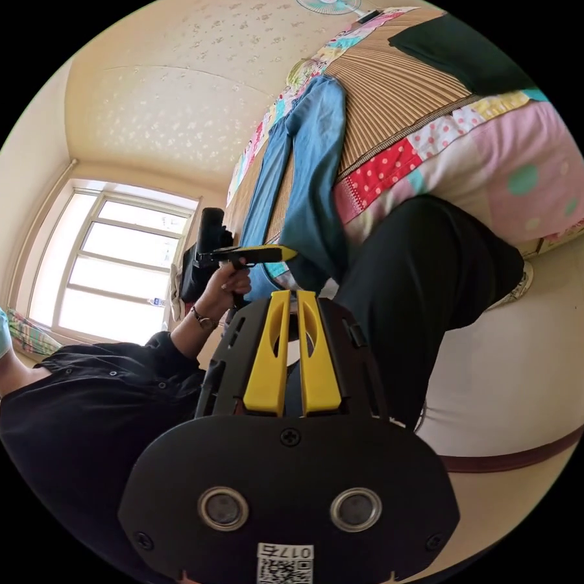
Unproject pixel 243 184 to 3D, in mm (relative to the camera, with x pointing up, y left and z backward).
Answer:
(740, 328, -1101)

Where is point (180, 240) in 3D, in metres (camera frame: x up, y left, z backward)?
(0.655, 1.393, -1.962)

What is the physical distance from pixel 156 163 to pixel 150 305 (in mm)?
1824

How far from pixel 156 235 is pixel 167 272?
54.2cm

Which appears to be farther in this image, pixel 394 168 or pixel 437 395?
pixel 437 395

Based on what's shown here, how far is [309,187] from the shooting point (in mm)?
288

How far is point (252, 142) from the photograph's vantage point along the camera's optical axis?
1.416 meters

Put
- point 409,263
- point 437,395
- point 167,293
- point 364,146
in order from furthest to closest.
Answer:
1. point 167,293
2. point 437,395
3. point 364,146
4. point 409,263

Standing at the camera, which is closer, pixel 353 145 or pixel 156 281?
pixel 353 145

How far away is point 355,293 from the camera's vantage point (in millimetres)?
202

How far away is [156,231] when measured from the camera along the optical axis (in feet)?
6.010

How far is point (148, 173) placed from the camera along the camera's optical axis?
1.663 meters

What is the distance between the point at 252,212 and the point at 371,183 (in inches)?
21.41

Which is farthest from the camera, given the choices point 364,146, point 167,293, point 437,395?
point 167,293

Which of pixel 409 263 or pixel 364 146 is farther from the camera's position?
pixel 364 146

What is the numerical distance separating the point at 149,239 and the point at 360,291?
8.242 ft

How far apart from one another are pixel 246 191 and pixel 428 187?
1.005m

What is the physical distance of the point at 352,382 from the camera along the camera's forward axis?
2.49 inches

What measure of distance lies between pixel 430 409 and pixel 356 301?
0.732m

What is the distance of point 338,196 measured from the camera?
274 mm

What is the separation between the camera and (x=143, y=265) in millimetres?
1657

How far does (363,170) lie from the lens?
22.8cm

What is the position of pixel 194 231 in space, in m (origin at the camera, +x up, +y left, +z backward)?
(0.742, 1.176, -1.942)
